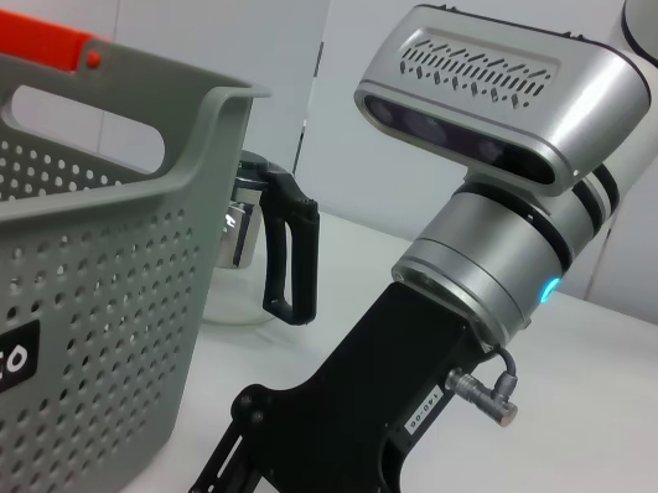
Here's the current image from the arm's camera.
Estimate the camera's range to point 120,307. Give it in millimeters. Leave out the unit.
297
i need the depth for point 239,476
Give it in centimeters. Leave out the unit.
31.5
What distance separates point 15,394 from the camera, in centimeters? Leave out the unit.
25.4
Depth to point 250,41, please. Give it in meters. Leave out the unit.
0.796
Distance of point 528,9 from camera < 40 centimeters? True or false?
False.
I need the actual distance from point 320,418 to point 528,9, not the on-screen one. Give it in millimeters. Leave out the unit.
680
